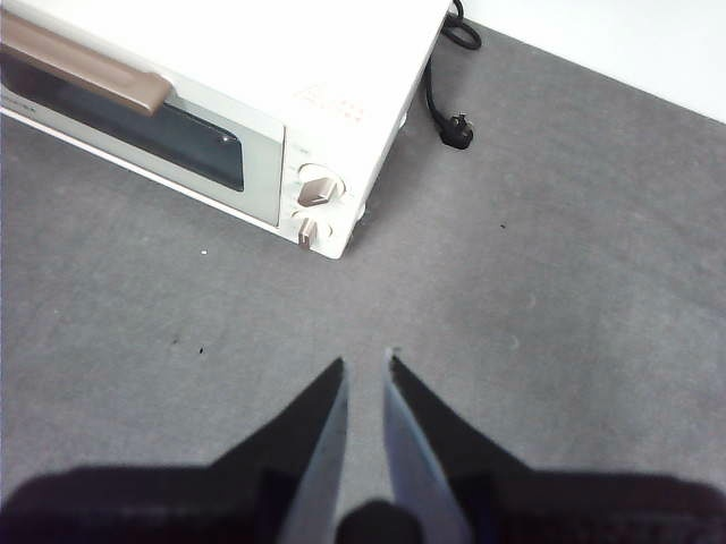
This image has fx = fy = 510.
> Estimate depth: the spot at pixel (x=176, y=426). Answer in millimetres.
433 millimetres
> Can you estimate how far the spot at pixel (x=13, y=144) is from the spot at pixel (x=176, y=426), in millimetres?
316 millimetres
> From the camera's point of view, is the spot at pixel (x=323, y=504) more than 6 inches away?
no
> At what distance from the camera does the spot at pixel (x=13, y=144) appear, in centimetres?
49.2 centimetres
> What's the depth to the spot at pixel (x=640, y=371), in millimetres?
550 millimetres
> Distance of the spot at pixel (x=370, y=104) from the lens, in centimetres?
34.3 centimetres
